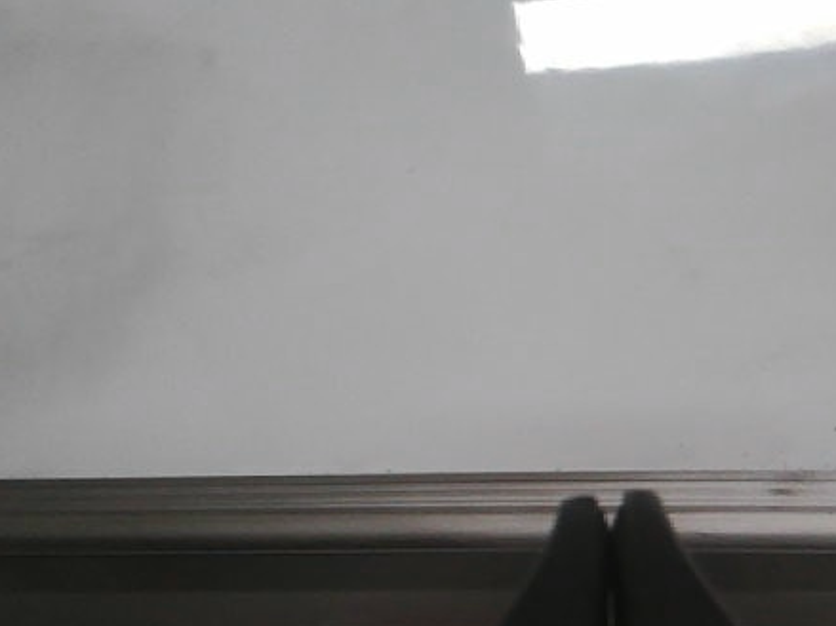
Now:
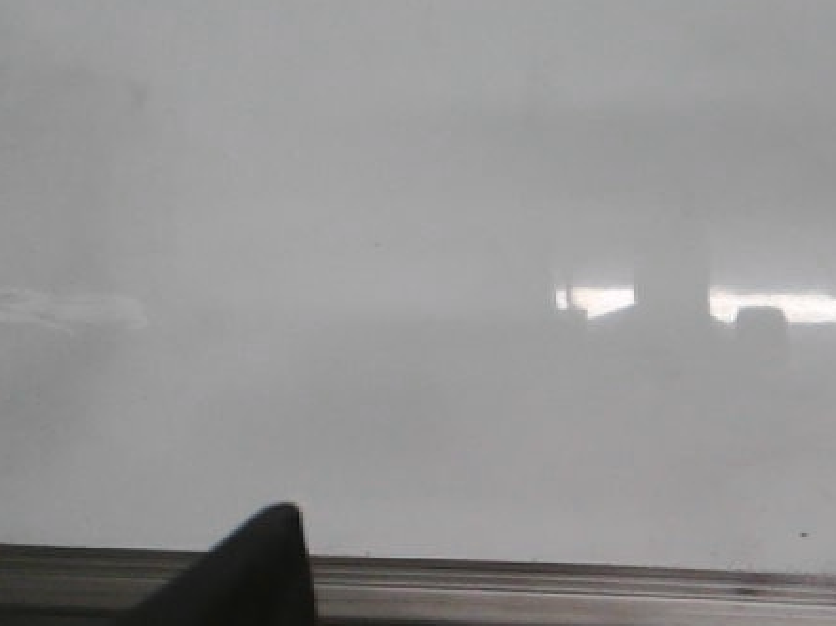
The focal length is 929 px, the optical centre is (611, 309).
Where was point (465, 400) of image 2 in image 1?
[491, 309]
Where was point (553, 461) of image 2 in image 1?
[577, 365]
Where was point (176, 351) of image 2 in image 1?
[219, 278]
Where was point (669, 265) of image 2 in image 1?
[687, 170]
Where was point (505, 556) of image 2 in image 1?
[529, 467]
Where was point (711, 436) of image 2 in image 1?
[736, 331]
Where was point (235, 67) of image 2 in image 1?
[296, 28]
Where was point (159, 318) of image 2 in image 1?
[206, 248]
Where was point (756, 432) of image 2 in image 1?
[782, 325]
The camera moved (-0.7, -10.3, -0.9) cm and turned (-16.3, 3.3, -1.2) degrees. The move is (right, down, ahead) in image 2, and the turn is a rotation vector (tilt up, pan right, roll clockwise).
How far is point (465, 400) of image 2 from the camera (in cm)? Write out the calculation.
Same point in image 1: (491, 309)
Lens distortion: small
Without the rotation = (491, 309) rotated by (16.3, -3.3, 1.2) degrees = (432, 33)
Shift in y = 33 − 400 = -367 px
Pixels from centre = 33 − 309 = -276 px
Depth = (focal length × move down − pixels from centre × move ahead) ÷ shift = (929 × (-10.3) − (-276) × (-0.9)) ÷ (-367) = (-9568.7 − 248.4) ÷ (-367) = -9817.1 ÷ (-367) = 26.7 cm
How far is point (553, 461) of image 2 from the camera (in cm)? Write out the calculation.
Same point in image 1: (577, 365)
Lens distortion: small
Without the rotation = (577, 365) rotated by (16.3, -3.3, 1.2) degrees = (523, 95)
Shift in y = 95 − 461 = -366 px
Pixels from centre = 95 − 309 = -214 px
Depth = (focal length × move down − pixels from centre × move ahead) ÷ shift = (929 × (-10.3) − (-214) × (-0.9)) ÷ (-366) = (-9568.7 − 192.6) ÷ (-366) = -9761.3 ÷ (-366) = 26.7 cm
